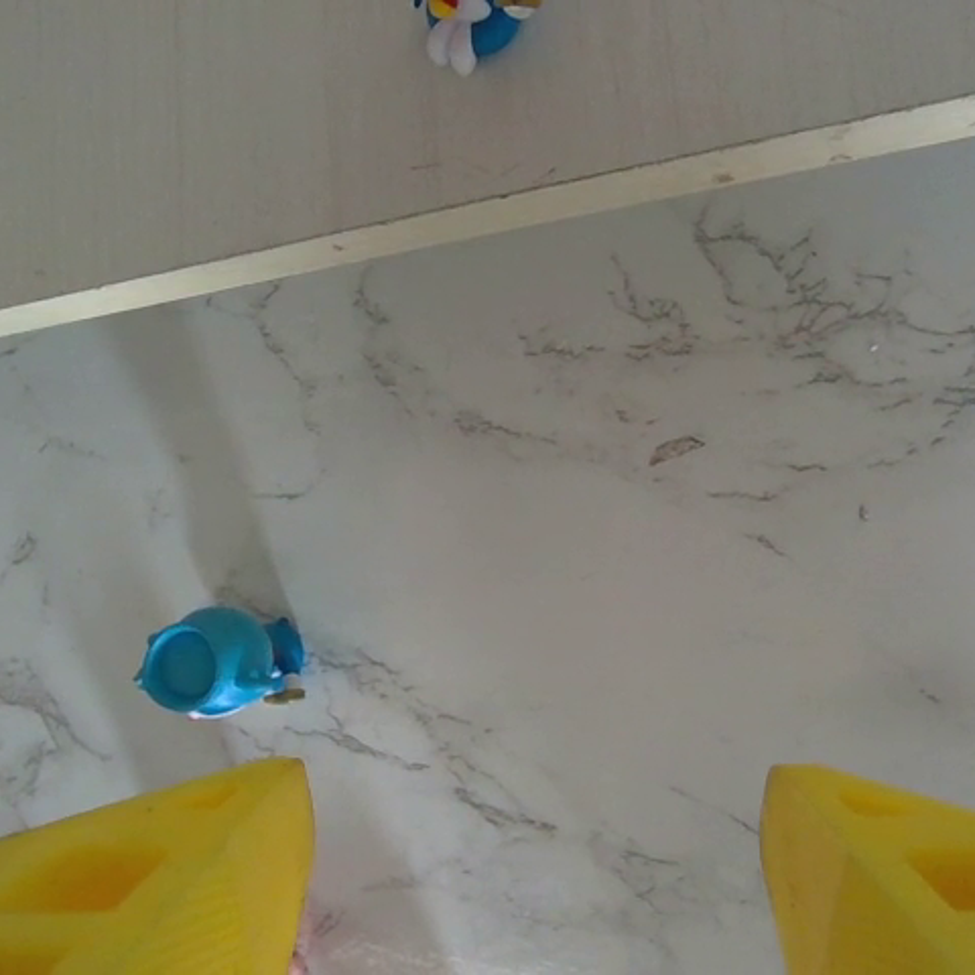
Suppose the right side of the image were blacked out. Would the blue toy located at (x=218, y=661) be hidden? Return JSON.
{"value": "no"}
After exchanging the two side halves of this picture, would the left half contain the blue toy located at (x=218, y=661)? Return JSON.
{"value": "no"}
